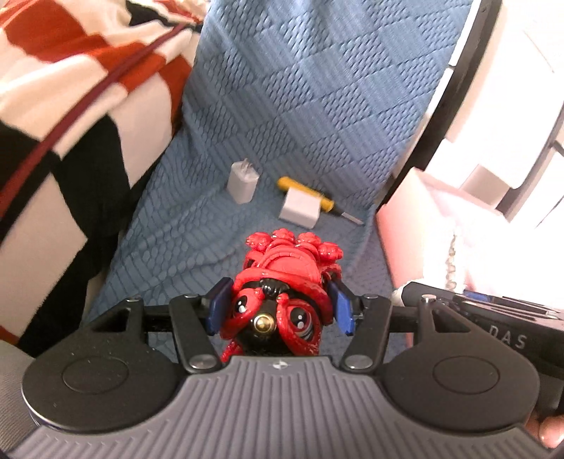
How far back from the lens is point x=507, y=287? 43 cm.
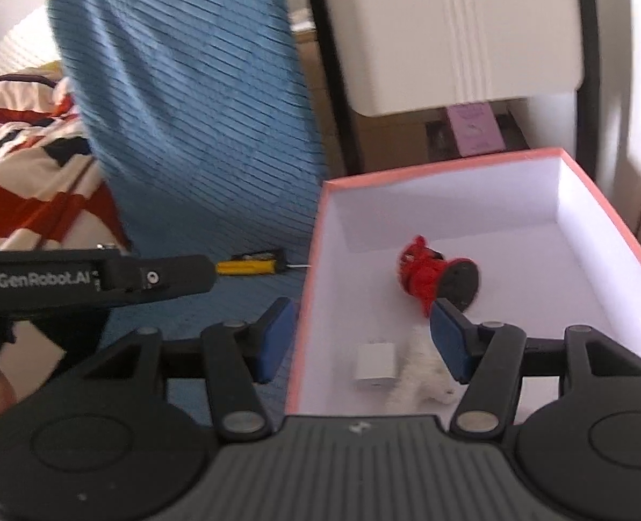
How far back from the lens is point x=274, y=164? 51 cm.
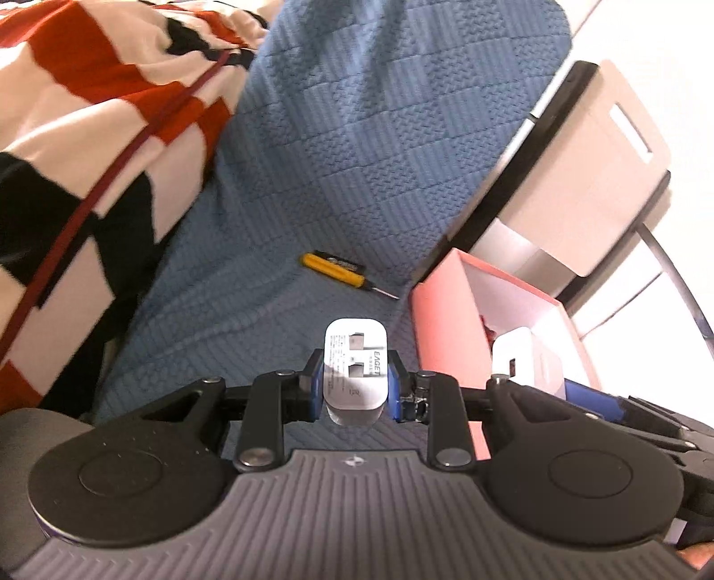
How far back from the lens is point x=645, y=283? 55 cm.
